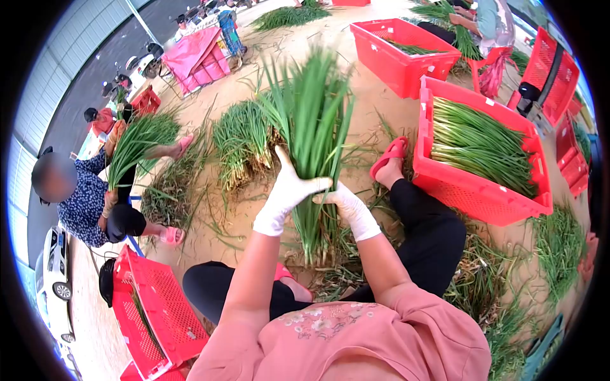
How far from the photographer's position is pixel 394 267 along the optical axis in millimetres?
338

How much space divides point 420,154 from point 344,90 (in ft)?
0.917

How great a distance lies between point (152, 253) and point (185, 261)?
33.6 centimetres

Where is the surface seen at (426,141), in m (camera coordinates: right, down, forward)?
(0.345, -0.135, 0.469)

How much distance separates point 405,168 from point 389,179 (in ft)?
0.435

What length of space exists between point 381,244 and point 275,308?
361 mm

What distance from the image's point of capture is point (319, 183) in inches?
13.74

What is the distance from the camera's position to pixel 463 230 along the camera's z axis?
1.226 ft

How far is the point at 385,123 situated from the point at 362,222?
26.39 inches

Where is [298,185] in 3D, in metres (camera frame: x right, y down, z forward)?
(-0.013, -0.007, 0.349)

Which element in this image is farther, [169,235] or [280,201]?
[169,235]

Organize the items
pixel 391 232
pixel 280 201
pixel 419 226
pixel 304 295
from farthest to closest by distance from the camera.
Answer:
pixel 391 232, pixel 304 295, pixel 419 226, pixel 280 201

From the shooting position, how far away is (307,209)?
405 millimetres

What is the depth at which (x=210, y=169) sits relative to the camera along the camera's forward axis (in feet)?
3.375

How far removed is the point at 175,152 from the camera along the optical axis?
1.132 m

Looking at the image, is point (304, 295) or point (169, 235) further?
point (169, 235)

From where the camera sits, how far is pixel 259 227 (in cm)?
32.6

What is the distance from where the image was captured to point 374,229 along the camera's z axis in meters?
0.394

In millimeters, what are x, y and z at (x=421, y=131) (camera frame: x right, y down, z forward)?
(339, -168, 481)

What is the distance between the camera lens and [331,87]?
13.01 inches

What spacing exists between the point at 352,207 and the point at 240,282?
0.882ft

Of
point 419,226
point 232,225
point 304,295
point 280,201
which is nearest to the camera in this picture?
point 280,201

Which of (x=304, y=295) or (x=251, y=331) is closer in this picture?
(x=251, y=331)
